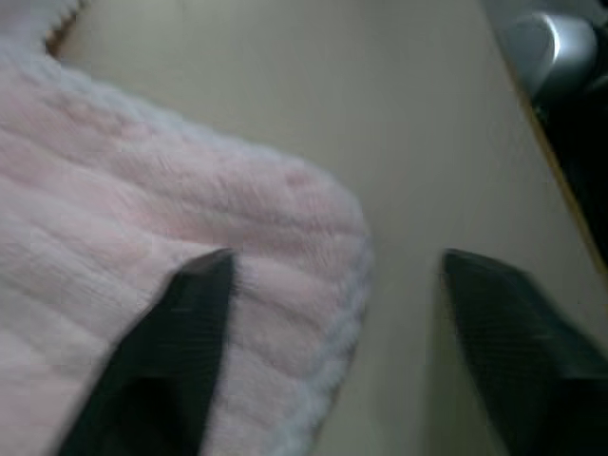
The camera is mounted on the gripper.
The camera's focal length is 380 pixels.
Which has the larger distance to the camera, the point at <173, 98> or the point at <117, 264>? Tell me briefly. That's the point at <173, 98>.
The point at <456, 250> — depth? Tell me briefly. Depth: 10.1 cm.
Range to the point at <219, 426>? Tell me briefly. Roughly 8.4 cm.
How far from the point at <456, 250> is the point at <53, 222>? Tell me briefly. 11.2 cm
What distance is the point at <53, 222> from the camera at? Tell me briefly. Around 10.4 cm.
How far away does the point at <560, 197> sit from the point where this was shot? Tell me briefly. About 10.9 cm.
